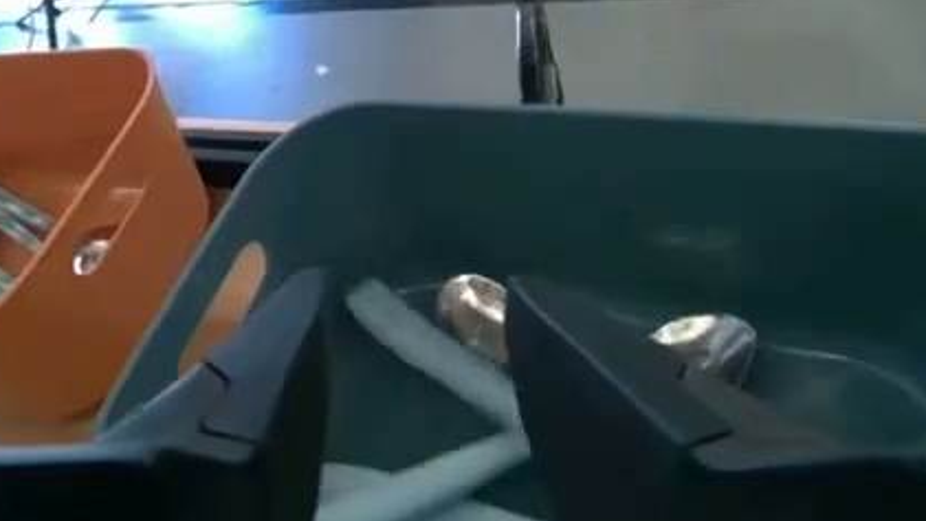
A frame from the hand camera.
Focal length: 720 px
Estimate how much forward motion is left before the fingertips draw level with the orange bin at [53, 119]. ~24 cm.
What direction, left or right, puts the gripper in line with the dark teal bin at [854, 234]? Right.
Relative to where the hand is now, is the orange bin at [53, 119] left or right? Left.
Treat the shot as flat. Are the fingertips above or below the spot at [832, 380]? Above.
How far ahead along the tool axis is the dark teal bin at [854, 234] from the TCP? ~6 cm.
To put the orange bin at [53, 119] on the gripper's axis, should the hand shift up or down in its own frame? Down.
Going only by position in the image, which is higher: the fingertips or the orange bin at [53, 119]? The orange bin at [53, 119].
